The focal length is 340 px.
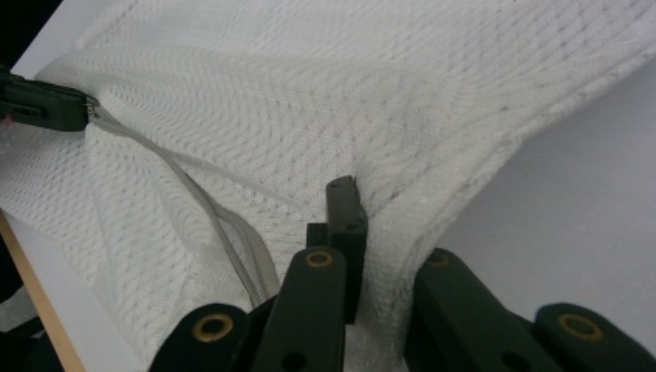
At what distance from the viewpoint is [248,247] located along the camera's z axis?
0.521 ft

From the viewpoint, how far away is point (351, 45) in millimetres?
180

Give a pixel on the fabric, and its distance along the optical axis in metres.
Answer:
(310, 93), 0.171 metres

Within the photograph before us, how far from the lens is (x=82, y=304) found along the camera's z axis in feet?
0.658

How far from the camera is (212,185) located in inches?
7.27

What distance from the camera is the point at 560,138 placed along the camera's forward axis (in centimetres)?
12.6

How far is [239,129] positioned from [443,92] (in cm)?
10.8

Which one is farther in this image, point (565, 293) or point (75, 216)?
point (75, 216)

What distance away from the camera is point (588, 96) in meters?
0.097

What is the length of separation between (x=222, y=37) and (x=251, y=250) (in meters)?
0.157

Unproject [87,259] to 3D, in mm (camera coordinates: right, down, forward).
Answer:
(-146, 45, 203)

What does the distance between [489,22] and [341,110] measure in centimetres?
8.0

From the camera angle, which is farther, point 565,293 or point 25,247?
point 25,247

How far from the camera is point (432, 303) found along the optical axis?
61 mm

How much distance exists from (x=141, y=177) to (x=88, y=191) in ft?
0.165

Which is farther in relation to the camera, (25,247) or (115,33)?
(115,33)

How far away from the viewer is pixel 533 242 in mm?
119

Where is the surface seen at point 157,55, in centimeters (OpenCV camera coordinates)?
(-11.7, -8.9, 22.9)
